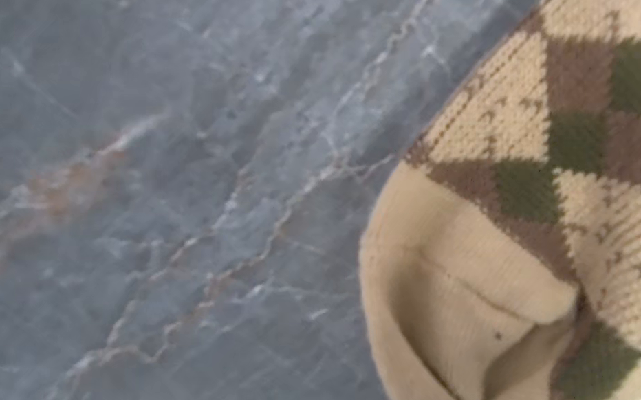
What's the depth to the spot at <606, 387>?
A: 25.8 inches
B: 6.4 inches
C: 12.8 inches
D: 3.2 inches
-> D
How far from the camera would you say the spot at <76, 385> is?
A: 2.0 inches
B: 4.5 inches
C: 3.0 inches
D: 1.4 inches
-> B
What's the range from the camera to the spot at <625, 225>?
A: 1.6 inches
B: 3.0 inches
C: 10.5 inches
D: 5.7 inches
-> B
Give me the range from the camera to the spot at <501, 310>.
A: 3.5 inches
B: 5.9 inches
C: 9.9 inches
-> A
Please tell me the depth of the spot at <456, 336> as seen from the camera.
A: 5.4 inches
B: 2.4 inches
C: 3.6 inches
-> C
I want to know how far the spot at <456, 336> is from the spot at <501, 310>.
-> 0.4 inches
